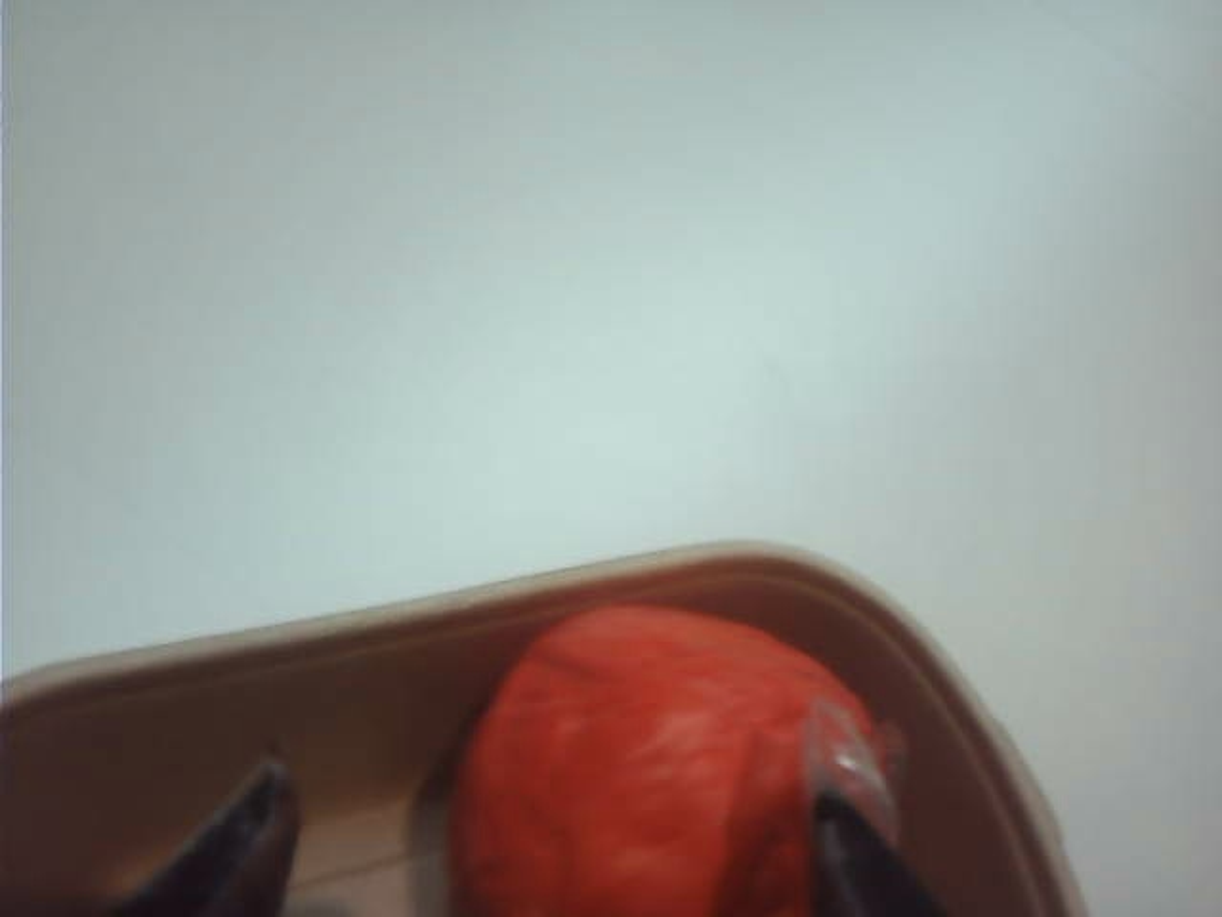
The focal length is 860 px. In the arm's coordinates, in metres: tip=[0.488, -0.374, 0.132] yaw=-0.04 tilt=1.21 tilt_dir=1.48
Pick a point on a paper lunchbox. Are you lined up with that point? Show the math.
Paper lunchbox: pixel (342, 640)
Going straight down, the gripper lands at: (518, 896)
Gap right in the image ≈ -0.034 m
Gap up in the image ≈ 0.039 m
Image right, in the arm's axes = (cos(yaw), sin(yaw)) = (cos(-0.04), sin(-0.04)) = (0.999, -0.040)
Image up, in the arm's axes = (-sin(yaw), cos(yaw)) = (0.040, 0.999)
Move = gap right × image right + gap up × image up = -0.034 × (0.999, -0.040) + 0.039 × (0.040, 0.999) = (-0.032, 0.040) m
Goal = tip + move = (0.488, -0.374) + (-0.032, 0.040) = (0.456, -0.334) m
Length of the move = √((-0.032)² + 0.040²) = 0.051 m
Lined up (within 0.02 m)? 0.051 ≥ 0.02, so no
